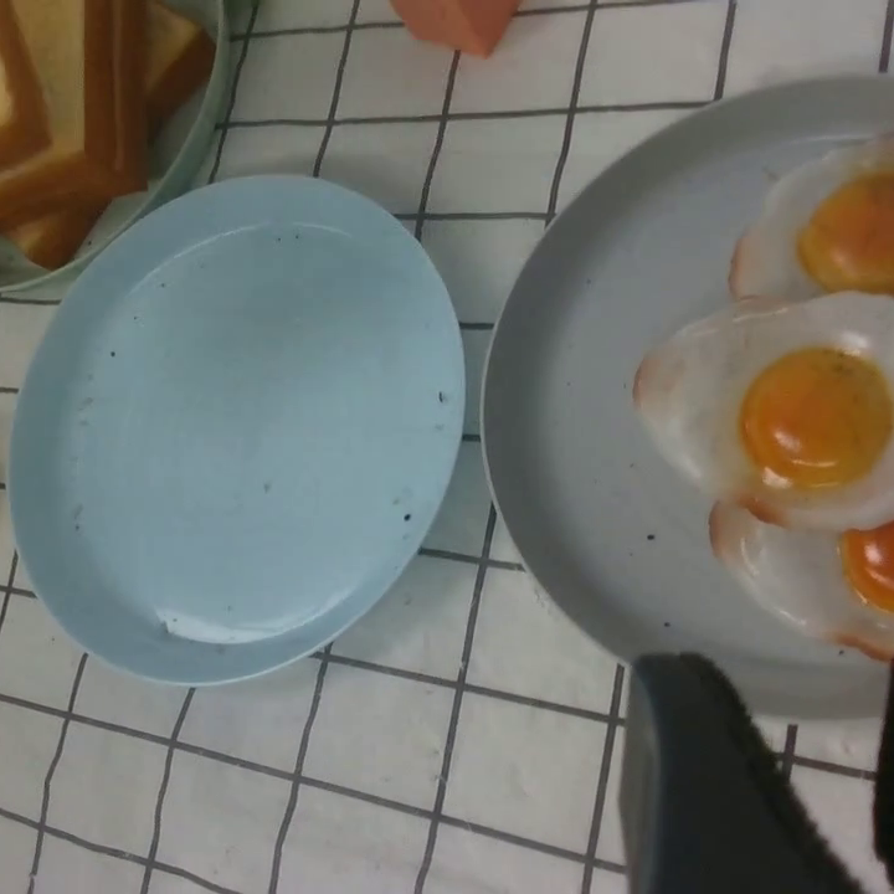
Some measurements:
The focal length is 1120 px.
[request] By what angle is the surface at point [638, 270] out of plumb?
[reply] 81 degrees.
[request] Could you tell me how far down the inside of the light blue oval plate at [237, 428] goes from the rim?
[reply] 1.5 cm.
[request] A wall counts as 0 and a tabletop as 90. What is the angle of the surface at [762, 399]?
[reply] 71 degrees.
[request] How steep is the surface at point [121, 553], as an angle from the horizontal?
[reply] 2 degrees.
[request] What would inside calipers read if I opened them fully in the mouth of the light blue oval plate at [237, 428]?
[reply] 17.5 cm.
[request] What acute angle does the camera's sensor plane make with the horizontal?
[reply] 27 degrees.
